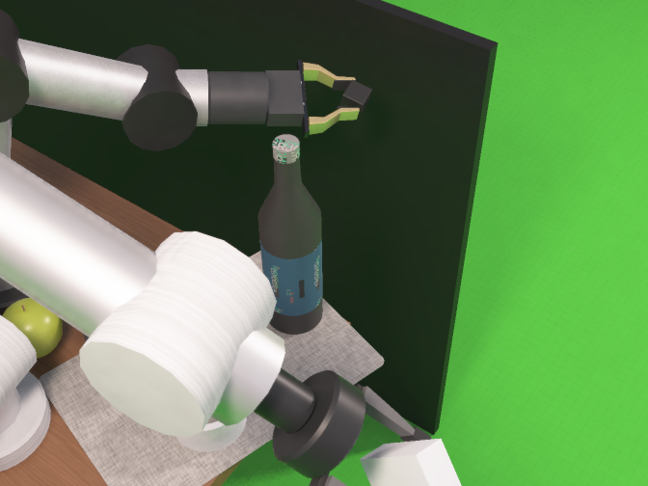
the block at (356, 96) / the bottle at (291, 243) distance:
251 mm
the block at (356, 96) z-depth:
1239 mm
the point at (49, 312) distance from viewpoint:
1180 mm
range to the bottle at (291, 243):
1101 mm
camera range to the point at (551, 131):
2548 mm
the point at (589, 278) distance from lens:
2198 mm
